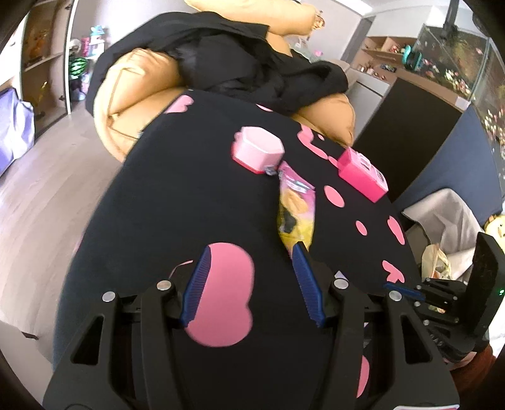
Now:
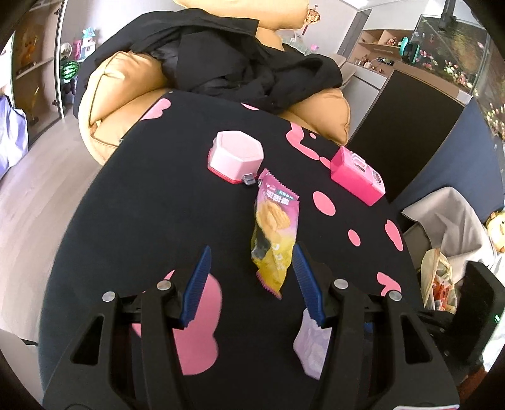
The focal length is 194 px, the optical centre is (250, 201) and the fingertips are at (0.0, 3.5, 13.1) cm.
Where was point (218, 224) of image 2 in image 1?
[247, 206]
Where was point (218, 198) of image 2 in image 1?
[244, 184]
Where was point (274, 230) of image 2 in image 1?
[295, 213]
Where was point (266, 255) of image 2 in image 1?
[293, 230]
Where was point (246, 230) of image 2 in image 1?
[272, 212]
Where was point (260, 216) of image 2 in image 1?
[284, 200]
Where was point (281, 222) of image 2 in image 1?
[300, 207]
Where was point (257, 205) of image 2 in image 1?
[281, 190]
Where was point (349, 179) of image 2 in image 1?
[356, 176]
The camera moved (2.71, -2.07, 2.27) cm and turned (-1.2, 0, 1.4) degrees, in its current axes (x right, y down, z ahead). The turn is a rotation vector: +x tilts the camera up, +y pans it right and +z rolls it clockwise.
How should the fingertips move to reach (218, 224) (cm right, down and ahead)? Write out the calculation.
Same point in image 1: (247, 206)
Lens distortion: small
Without the rotation = (247, 206) rotated by (1.2, 0, -1.4) degrees = (247, 202)
Shift in x = 247 - 218 = 29 px
Pixels from centre = 247 - 250 = -3 px
Depth = (focal length * move right - pixels from centre * move ahead) / shift = (194 * 2.71 - (-3) * 2.27) / 29 = (525.74 - (-6.81)) / 29 = 532.55 / 29 = 18.4 cm
Right of the camera = (x - centre x) * depth / focal length = (218 - 250) * 18.4 / 194 = -3.0 cm
Down from the camera = (y - centre y) * depth / focal length = (224 - 201) * 18.4 / 194 = 2.2 cm
From the fingertips = (right, down, depth) - fingertips = (-3.0, 2.2, 18.4) - (0.0, 3.5, 13.1) = (-3.0, -1.3, 5.3) cm
Between the fingers? no
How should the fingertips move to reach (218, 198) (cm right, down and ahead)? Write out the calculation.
Same point in image 1: (244, 184)
Lens distortion: small
Without the rotation = (244, 184) rotated by (1.2, 0, -1.4) degrees = (244, 180)
Shift in x = 244 - 218 = 26 px
Pixels from centre = 244 - 250 = -6 px
Depth = (focal length * move right - pixels from centre * move ahead) / shift = (194 * 2.71 - (-6) * 2.27) / 26 = (525.74 - (-13.62)) / 26 = 539.36 / 26 = 20.7 cm
Right of the camera = (x - centre x) * depth / focal length = (218 - 250) * 20.7 / 194 = -3.4 cm
Down from the camera = (y - centre y) * depth / focal length = (198 - 201) * 20.7 / 194 = -0.3 cm
From the fingertips = (right, down, depth) - fingertips = (-3.4, -0.3, 20.7) - (0.0, 3.5, 13.1) = (-3.4, -3.8, 7.6) cm
Between the fingers? no
